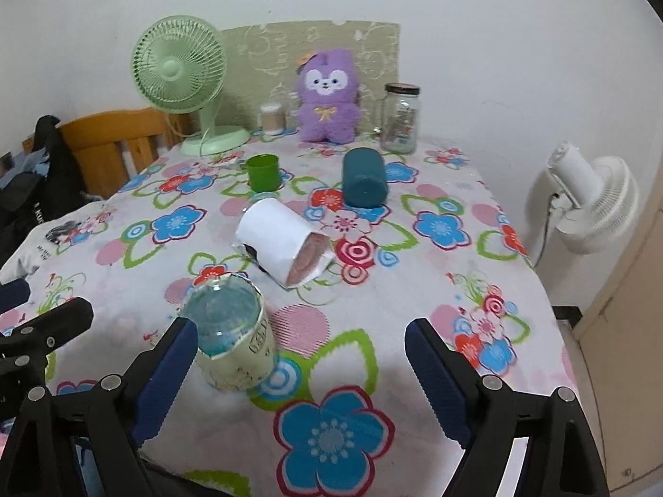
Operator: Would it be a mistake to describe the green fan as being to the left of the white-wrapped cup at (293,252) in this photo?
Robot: no
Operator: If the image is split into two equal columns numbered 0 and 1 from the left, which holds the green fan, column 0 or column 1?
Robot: column 0
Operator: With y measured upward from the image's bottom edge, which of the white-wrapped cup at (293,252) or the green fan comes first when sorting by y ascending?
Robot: the white-wrapped cup
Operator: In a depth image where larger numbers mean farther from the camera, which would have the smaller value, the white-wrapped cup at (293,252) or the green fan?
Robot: the white-wrapped cup
